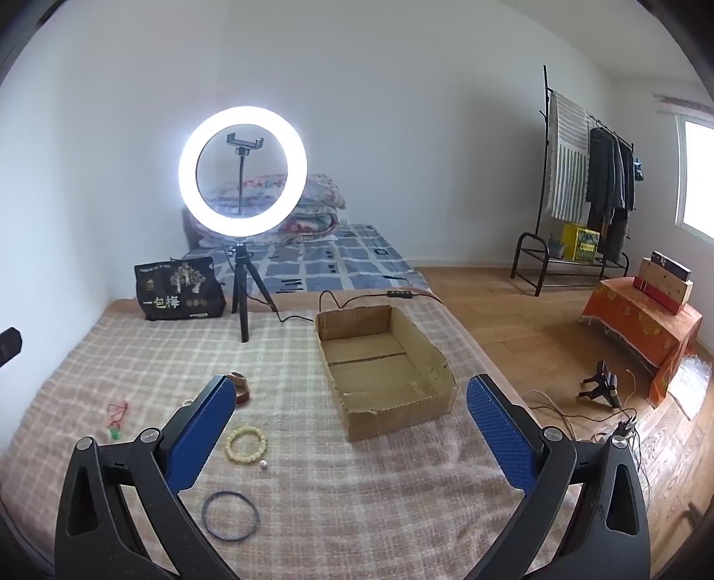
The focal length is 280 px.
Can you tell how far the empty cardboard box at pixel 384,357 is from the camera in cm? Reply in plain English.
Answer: 49.4 centimeters.
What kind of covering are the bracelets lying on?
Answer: A beige and brown checked cloth.
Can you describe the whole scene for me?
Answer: This is a white-walled room with a wooden floor, seen from between two dark gripper fingers with blue pads. In front is a checked cloth holding an open cardboard box, some bracelets, a black bag and a lit ring light on a tripod, with folded bedding behind. On the right, clothes hang on a black rack, and boxes sit on an orange-covered table near a bright window.
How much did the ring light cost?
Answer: I can't tell the ring light's price from a photo.
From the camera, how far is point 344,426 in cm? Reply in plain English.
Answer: Looks like 34.2 centimeters.
